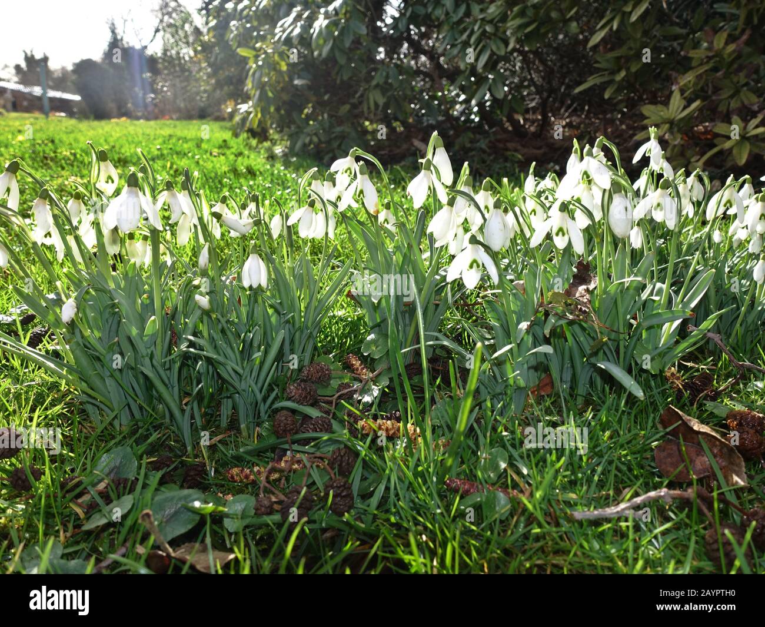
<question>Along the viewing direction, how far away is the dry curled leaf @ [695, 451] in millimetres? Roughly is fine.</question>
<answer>369 mm</answer>
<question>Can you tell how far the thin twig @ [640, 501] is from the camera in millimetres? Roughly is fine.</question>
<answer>327 mm</answer>
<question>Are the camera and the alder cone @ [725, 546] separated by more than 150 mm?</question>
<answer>yes</answer>
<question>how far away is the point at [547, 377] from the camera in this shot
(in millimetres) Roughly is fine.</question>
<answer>425 mm</answer>
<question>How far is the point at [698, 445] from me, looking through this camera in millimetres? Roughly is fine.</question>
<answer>370 mm</answer>
